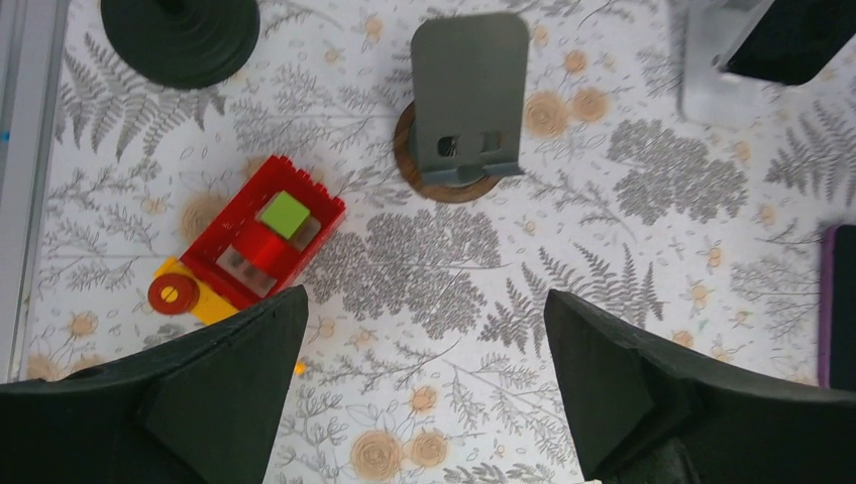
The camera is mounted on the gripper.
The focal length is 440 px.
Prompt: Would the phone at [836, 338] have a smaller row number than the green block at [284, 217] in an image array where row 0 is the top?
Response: no

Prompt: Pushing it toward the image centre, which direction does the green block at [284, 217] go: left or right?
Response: right

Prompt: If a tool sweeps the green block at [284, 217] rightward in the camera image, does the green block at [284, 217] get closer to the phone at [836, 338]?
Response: yes

